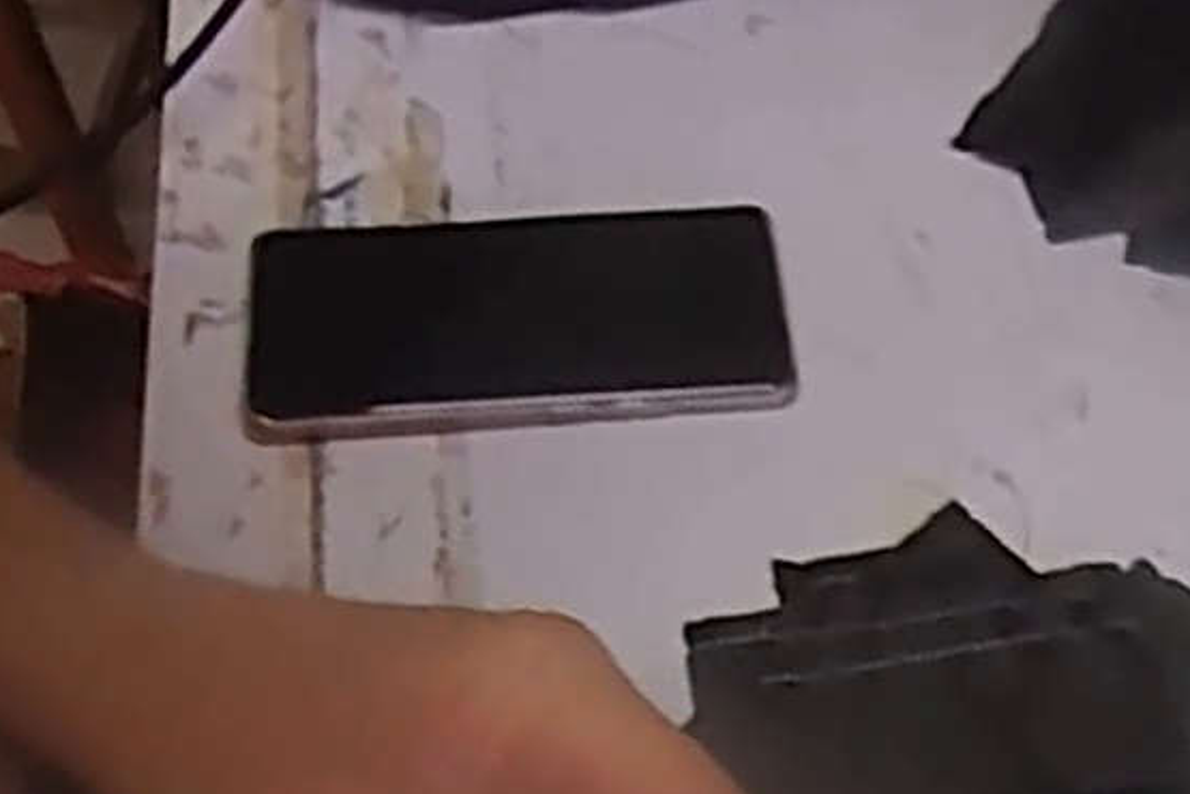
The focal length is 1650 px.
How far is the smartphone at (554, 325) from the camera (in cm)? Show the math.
Edges: (245, 339), (787, 308)
True span parallel to the image plane ≈ 16.3 cm
Apparent span = √((787 - 245)² + (339 - 308)²) = 543 px
Distance from the camera = focal length · true span / apparent span = 1650 · 16.3 / 543 = 49.5 cm
